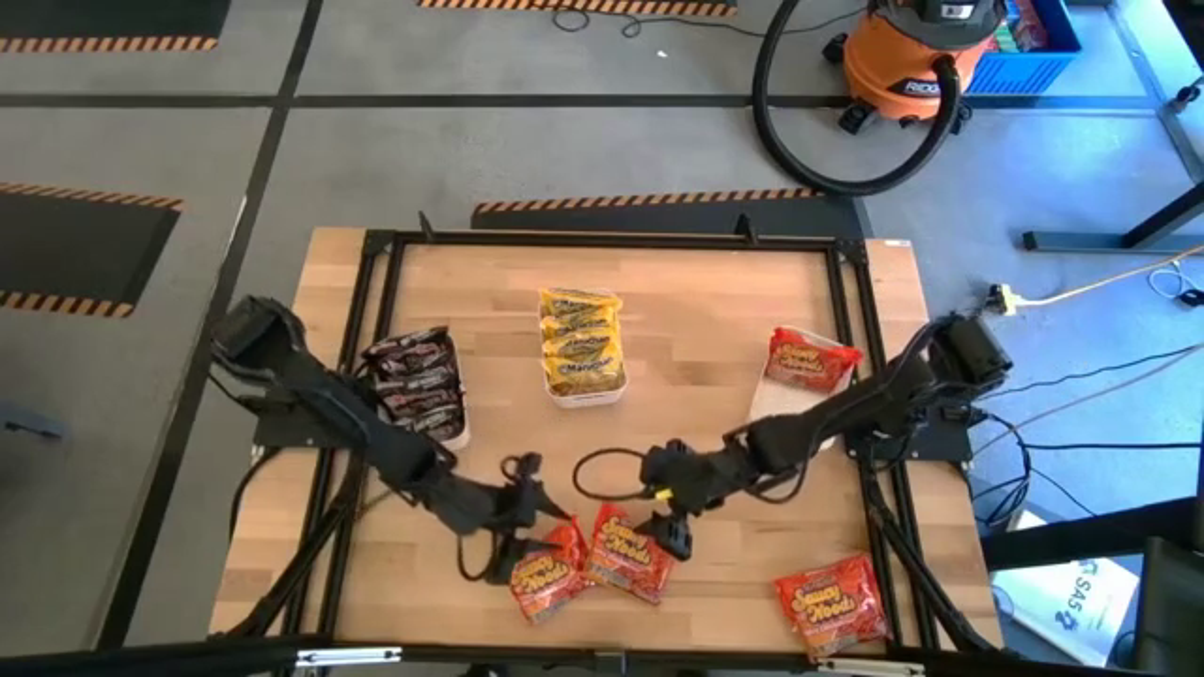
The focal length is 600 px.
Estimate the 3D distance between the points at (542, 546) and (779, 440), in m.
0.355
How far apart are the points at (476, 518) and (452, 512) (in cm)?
3.0
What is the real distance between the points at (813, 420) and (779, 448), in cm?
5.3
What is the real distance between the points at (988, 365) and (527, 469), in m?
0.584
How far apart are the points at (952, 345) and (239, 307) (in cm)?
81.5
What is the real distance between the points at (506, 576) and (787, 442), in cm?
39.6
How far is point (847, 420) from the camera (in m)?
0.697
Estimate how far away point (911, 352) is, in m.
0.670
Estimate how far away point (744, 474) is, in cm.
74.3
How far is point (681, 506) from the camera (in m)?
0.829
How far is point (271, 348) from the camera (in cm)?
71.8
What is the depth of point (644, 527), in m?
0.855
